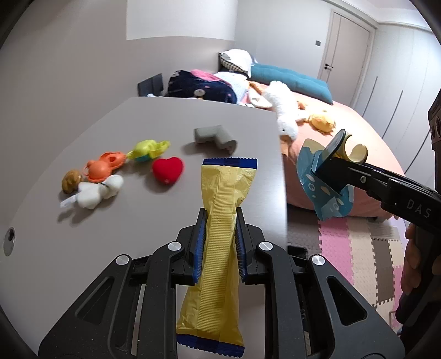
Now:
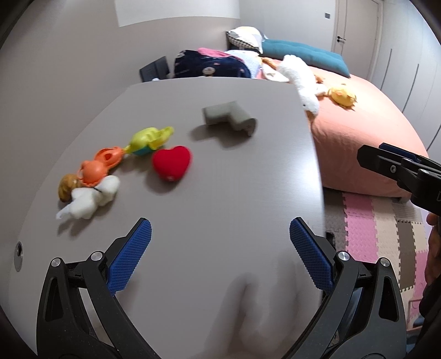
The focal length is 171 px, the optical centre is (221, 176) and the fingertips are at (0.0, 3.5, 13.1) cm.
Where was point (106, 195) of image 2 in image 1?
[112, 190]
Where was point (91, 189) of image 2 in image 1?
[97, 184]
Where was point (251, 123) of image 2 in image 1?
[232, 144]
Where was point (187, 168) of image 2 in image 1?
[180, 175]
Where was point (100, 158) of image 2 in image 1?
[105, 160]
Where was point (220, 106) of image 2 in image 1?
[209, 128]
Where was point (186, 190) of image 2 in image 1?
[178, 193]
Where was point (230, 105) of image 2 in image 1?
[217, 128]
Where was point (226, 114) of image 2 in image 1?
[213, 135]
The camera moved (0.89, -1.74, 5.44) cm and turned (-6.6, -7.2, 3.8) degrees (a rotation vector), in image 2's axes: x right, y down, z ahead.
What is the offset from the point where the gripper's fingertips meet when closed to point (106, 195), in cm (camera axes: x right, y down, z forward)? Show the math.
Same point in image 1: (112, 190)
Lens distortion: large, but it mostly cancels out here
With the camera's turn undone = (112, 190) rotated by (6.6, 7.2, -3.8) degrees = (141, 176)
Disparity in x = 141 - 106 = 35 px
Pixels from centre = 141 - 221 = -80 px
Depth = (focal length * move right - pixels from centre * move ahead) / disparity = (171 * 0.89 - (-80) * 5.44) / 35 = (152.19 - (-435.2)) / 35 = 587.39 / 35 = 16.8 cm
Right of the camera: about -13.6 cm
Down from the camera: about 2.2 cm
From the fingertips = (right, down, depth) - fingertips = (-13.6, 2.2, 16.8) - (0.0, 3.5, 13.1) = (-13.6, -1.3, 3.7) cm
Between the fingers? no
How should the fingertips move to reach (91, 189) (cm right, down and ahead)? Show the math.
Same point in image 1: (97, 184)
Lens distortion: too large to triangulate
Estimated depth: about 16.3 cm
Right of the camera: about -15.9 cm
Down from the camera: about 1.6 cm
From the fingertips = (right, down, depth) - fingertips = (-15.9, 1.6, 16.3) - (0.0, 3.5, 13.1) = (-15.9, -1.9, 3.2) cm
Between the fingers? no
